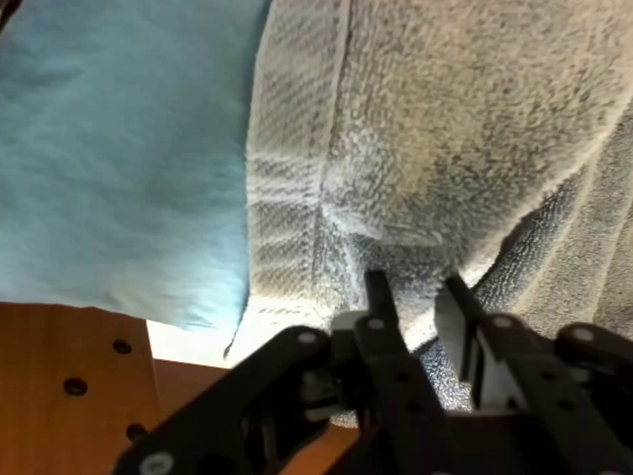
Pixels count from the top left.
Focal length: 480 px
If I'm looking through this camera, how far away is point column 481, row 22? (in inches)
5.6 in
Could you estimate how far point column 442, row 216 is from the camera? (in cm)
15.1 cm
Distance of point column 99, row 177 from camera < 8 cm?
no
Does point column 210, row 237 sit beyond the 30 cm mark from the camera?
no
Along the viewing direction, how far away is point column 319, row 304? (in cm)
19.0 cm
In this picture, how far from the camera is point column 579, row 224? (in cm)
28.4 cm
